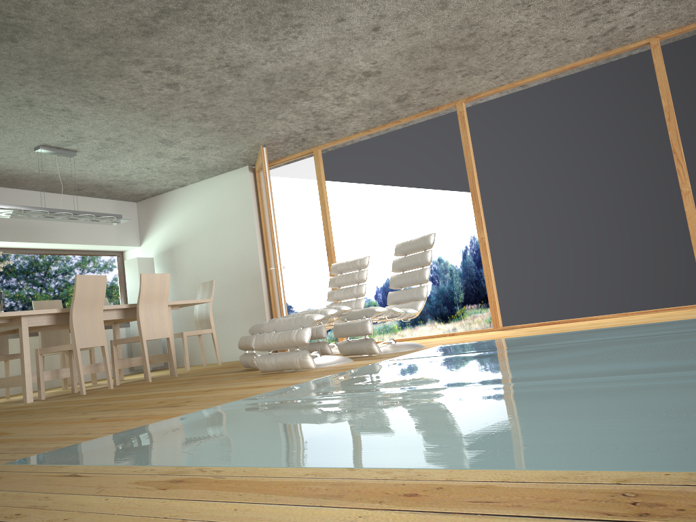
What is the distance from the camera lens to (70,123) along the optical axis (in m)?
5.56

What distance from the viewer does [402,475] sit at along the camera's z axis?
1162 mm

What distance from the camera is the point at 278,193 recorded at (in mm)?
24241

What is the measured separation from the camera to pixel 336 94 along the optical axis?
5.77 metres

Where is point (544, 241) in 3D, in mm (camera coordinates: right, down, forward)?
(1925, -13, 5893)

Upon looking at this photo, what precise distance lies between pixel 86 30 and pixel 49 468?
3181mm

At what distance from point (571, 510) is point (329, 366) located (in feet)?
11.7

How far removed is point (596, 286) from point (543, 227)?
0.74m

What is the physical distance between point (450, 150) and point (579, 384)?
4.72m

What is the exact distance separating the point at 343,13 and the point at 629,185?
3.09m

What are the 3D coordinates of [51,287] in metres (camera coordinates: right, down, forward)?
(-3.92, 0.59, 7.98)

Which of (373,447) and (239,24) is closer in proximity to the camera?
(373,447)

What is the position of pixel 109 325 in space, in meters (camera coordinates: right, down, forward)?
(-3.21, 1.12, 8.11)

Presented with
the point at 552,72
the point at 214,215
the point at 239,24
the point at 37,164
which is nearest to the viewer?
the point at 239,24

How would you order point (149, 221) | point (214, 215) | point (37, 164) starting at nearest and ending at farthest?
point (37, 164) → point (214, 215) → point (149, 221)

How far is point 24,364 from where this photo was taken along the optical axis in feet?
16.5

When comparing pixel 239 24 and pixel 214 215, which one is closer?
pixel 239 24

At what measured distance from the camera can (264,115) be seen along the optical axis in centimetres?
606

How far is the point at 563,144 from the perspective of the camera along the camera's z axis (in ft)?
19.1

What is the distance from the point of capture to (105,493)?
1360 mm

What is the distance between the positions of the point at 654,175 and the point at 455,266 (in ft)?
6.77

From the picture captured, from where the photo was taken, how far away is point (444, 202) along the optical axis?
6.46m

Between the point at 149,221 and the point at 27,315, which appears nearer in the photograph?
the point at 27,315
